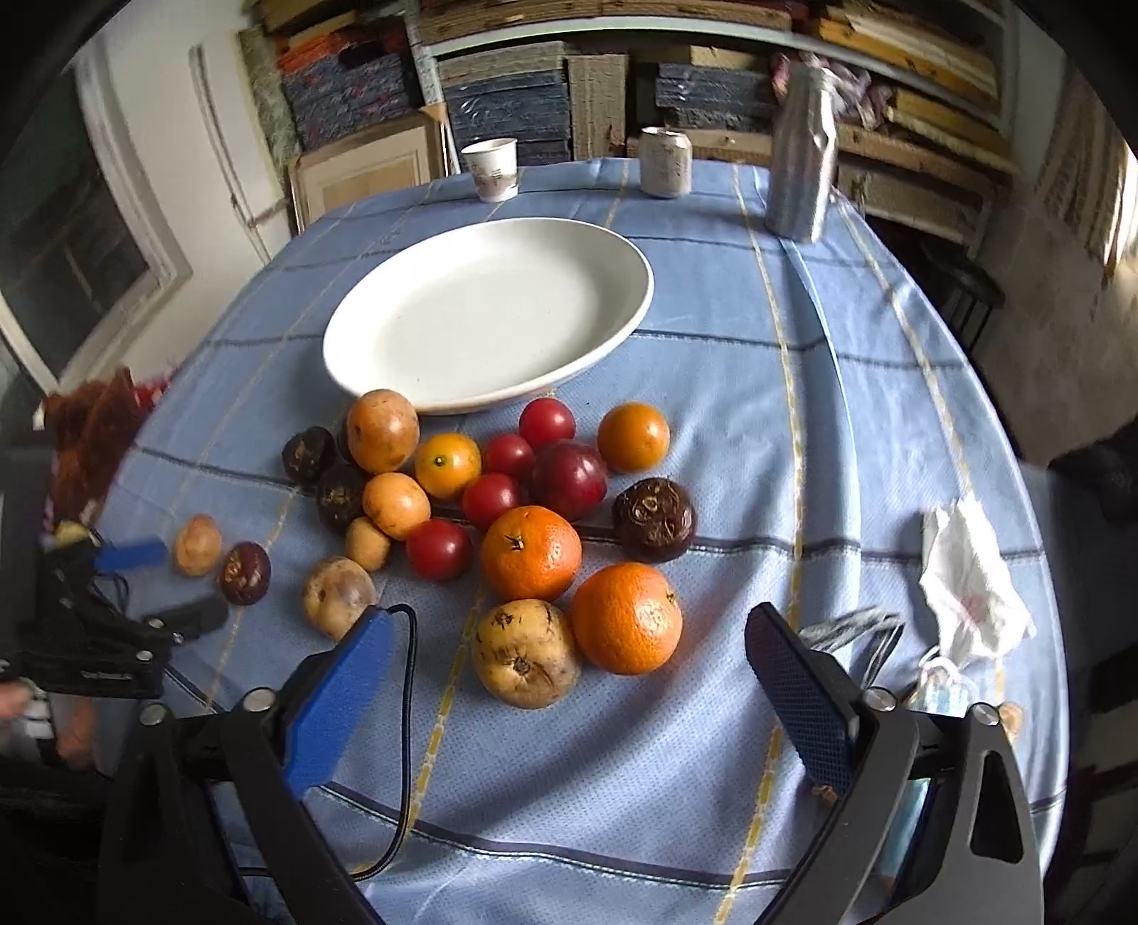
Suppose the metal bottle @ (801,157) is moved to where the paper cup now sits. Which way does it go in the image, right or left?
a: left b: right
Answer: a: left
To approach the yellow-brown fruit @ (527,662) from the side facing the metal bottle @ (801,157), do I come in from the right or left, in the camera view?
a: right b: left
Answer: a: right
